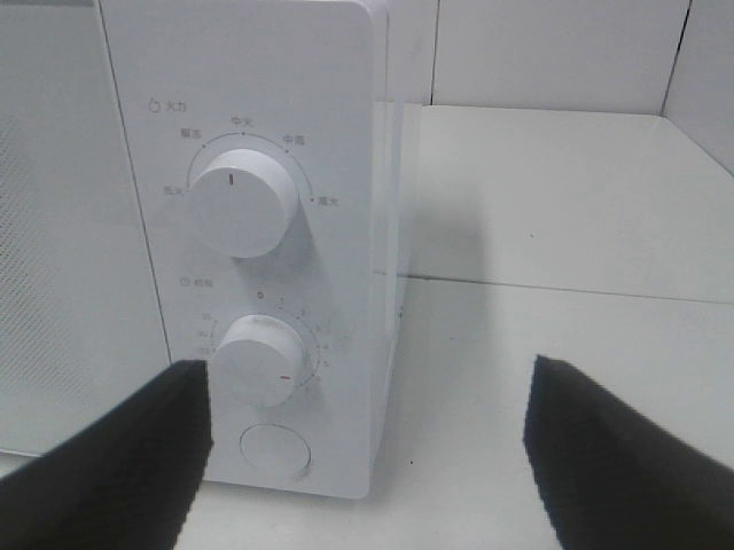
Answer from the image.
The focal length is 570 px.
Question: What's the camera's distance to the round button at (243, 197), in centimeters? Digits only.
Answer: 20.2

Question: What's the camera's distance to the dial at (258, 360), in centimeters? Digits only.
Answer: 23.6

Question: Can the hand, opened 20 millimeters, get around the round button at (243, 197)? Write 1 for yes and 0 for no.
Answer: 0

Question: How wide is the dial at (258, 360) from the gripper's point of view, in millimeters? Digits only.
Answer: 35

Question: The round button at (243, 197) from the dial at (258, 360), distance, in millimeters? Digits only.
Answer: 73

